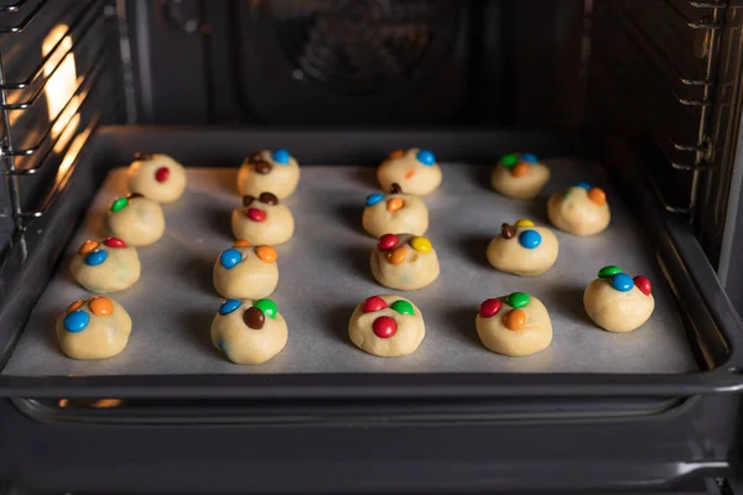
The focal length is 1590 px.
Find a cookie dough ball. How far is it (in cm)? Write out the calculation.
Position in the image: (514, 324)
Endpoints: (474, 321), (551, 329)
Apparent size = √((551 - 474)² + (329 - 321)²) = 77 px
True size ≈ 4.3 cm
Distance from the camera = focal length · true size / apparent size = 1590 · 4.3 / 77 = 88.8 cm
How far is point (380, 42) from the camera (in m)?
1.134
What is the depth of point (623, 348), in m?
0.895
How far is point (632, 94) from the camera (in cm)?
106.9
